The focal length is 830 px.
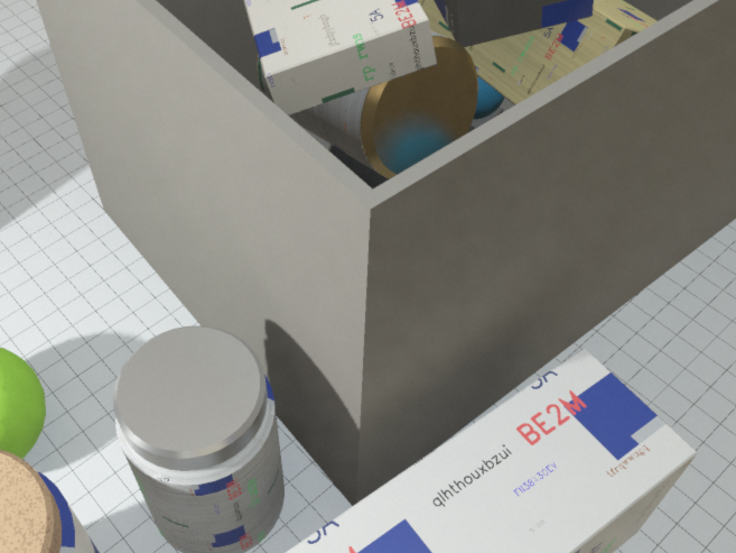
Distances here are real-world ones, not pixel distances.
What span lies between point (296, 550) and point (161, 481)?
6.0cm

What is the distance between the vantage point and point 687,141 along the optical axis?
38.5cm

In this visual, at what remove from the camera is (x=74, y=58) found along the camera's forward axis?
407mm

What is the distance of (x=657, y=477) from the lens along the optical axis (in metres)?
0.335

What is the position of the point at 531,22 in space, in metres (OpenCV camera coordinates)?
(0.084, -0.130, 0.430)

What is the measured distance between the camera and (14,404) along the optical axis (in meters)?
0.386

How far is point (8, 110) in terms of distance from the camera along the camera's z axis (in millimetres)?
590

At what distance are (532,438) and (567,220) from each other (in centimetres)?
9.1

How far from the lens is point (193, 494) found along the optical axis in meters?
0.328

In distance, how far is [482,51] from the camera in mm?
488

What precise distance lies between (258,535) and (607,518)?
0.160m

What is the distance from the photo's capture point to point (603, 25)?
16.98 inches

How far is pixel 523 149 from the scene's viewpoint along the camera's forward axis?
281 mm

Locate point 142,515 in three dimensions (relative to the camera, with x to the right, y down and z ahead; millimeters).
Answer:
(-112, 119, 406)

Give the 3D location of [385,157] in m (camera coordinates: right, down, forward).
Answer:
(0.009, -0.058, 0.407)

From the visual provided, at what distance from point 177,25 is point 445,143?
0.570 ft
